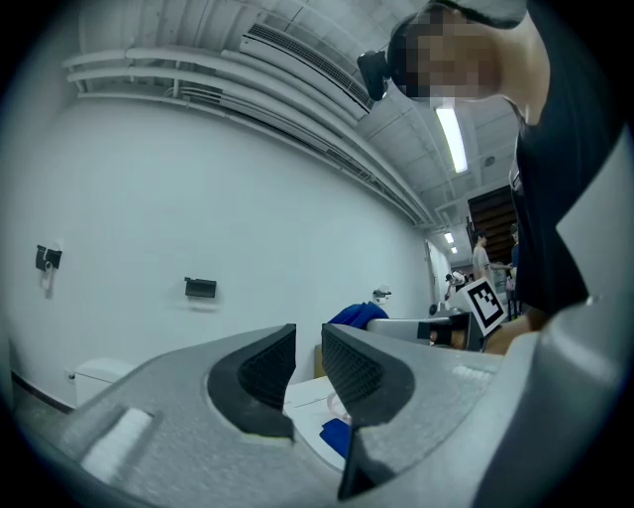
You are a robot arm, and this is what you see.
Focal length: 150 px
What's the camera depth reading for the spot at pixel (443,224)? I need it in centimetres. Round it.
The depth is 300 centimeters.
The spot at pixel (314,191) is how far from the camera? I need it in centimetres. Round it.
The depth is 147 centimeters.
In this picture, how far from the camera is the spot at pixel (403,173)? I need it in centimetres. Round it.
Depth: 210 centimeters.
